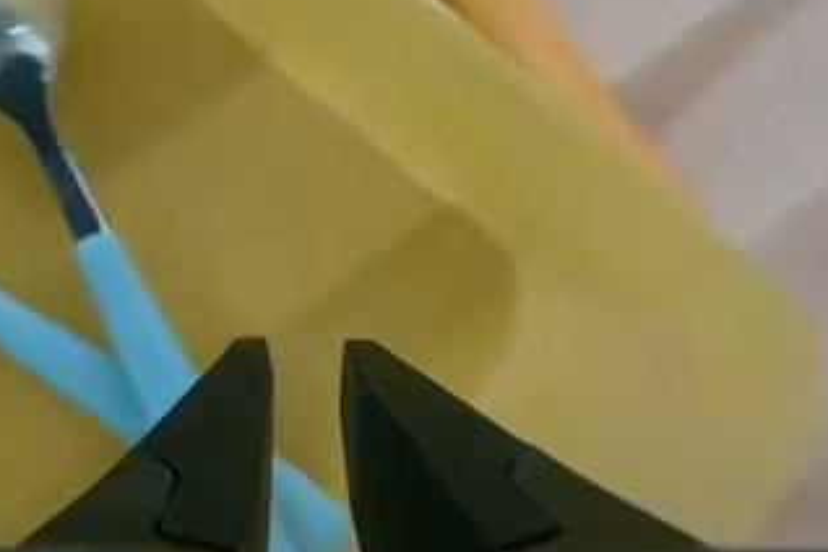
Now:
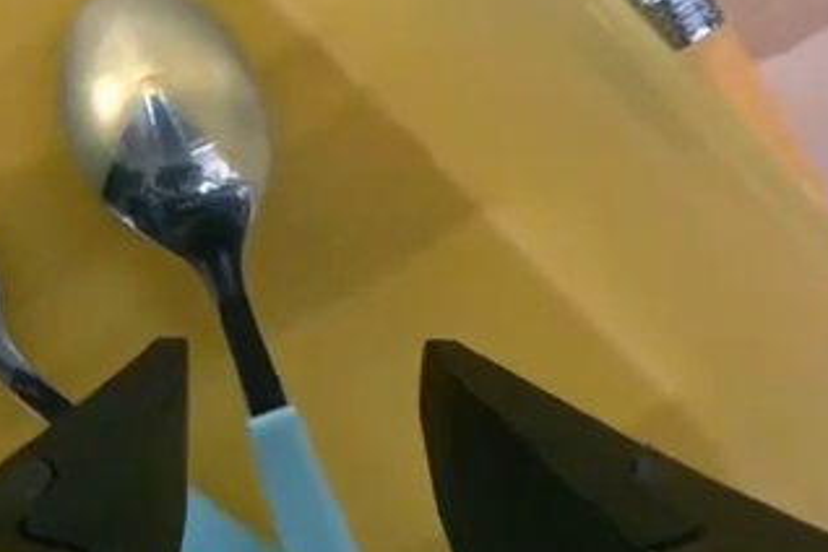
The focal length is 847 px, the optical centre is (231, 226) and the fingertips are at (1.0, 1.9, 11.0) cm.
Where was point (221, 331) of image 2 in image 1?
[44, 173]
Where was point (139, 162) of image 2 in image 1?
out of view
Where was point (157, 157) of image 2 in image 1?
out of view
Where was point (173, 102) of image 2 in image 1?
out of view
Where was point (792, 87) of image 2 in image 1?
out of view
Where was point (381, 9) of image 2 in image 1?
out of view
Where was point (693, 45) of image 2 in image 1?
out of view
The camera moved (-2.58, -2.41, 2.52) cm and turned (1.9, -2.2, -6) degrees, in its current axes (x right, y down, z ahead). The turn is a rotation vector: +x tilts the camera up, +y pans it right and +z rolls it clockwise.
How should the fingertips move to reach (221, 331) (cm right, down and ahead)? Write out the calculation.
Match in image 1: (44, 173)
Lens distortion: small
With the camera's turn undone = (44, 173) rotated by (-1.9, 2.2, 6) degrees = (83, 184)
Parallax in y = 184 - 331 = -147 px
Pixels from centre = 184 - 226 = -42 px
Depth = (focal length · move down - pixels from centre · move ahead) / parallax = (847 · (-2.41) - (-42) · 2.52) / (-147) = (-2041.27 - (-105.84)) / (-147) = -1935.43 / (-147) = 13.2 cm
Right of the camera = (x - centre x) · depth / focal length = (221 - 231) · 13.2 / 847 = -0.2 cm
Down from the camera = (y - centre y) · depth / focal length = (331 - 226) · 13.2 / 847 = 1.6 cm
From the fingertips = (right, down, depth) - fingertips = (-0.2, 1.6, 13.2) - (1.0, 1.9, 11.0) = (-1.2, -0.3, 2.2) cm
Is that point where the fingertips would close? no
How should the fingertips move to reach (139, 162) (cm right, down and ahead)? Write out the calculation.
Match in image 1: out of view, so can't triangulate
Depth by eye ≈ 12.4 cm
Right of the camera = (x - centre x) · depth / focal length = (139 - 231) · 12.4 / 847 = -1.3 cm
Down from the camera = (y - centre y) · depth / focal length = (162 - 226) · 12.4 / 847 = -0.9 cm
From the fingertips = (right, down, depth) - fingertips = (-1.3, -0.9, 12.4) - (1.0, 1.9, 11.0) = (-2.3, -2.8, 1.4) cm
Is that point where the fingertips would close? no
